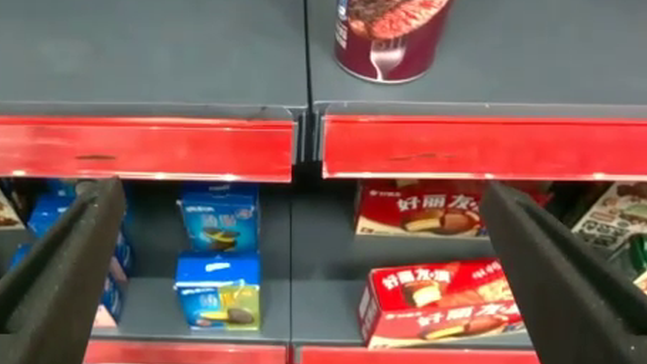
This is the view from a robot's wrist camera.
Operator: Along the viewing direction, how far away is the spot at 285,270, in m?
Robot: Roughly 0.627 meters
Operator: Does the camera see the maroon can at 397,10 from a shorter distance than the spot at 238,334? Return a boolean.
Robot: True
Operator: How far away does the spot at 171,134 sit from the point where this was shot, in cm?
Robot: Roughly 28.0 centimeters
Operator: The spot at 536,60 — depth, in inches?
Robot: Roughly 12.9 inches
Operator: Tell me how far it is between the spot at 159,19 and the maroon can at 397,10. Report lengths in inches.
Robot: Roughly 7.2 inches
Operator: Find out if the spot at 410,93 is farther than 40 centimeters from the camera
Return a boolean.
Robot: False
